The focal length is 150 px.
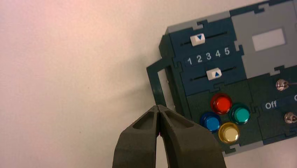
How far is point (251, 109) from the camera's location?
0.773ft

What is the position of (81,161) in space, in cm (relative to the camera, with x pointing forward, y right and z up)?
(32.5, -14.4, -16.6)

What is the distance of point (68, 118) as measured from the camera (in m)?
0.322

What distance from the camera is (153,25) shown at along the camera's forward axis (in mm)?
319

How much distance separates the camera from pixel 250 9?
23.3 cm

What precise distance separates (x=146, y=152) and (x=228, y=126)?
8.19 inches

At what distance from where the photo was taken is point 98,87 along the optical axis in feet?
1.053

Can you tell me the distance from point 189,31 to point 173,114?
0.544ft

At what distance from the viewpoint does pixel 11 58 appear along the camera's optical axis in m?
0.321

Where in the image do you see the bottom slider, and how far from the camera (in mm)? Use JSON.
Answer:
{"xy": [214, 74], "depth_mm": 219}

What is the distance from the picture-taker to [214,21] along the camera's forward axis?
23.2 centimetres

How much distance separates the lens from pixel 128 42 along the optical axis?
31.9 cm

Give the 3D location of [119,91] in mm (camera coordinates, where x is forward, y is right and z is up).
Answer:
(321, -59, -15)

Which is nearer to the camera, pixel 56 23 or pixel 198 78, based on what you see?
pixel 198 78

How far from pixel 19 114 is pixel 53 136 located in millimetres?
87

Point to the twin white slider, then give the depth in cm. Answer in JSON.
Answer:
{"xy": [199, 38], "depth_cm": 21.7}

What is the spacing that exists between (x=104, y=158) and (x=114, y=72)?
0.185m

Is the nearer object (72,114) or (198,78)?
(198,78)
